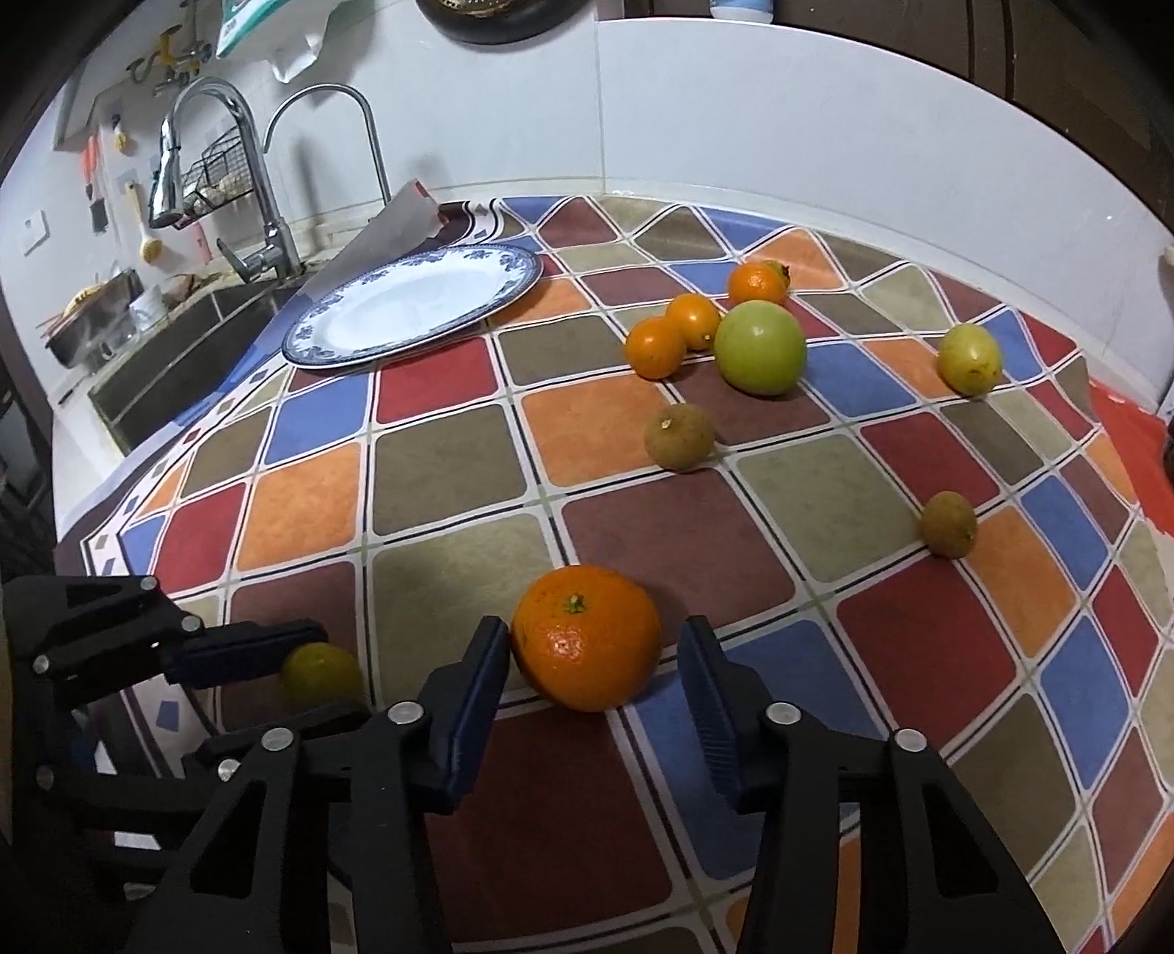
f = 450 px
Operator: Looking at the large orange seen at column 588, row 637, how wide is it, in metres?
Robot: approx. 0.040m
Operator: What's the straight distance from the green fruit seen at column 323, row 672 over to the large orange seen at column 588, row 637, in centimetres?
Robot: approx. 7.8cm
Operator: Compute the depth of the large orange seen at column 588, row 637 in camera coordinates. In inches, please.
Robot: approx. 4.2in
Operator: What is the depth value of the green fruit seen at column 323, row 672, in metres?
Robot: approx. 0.107m
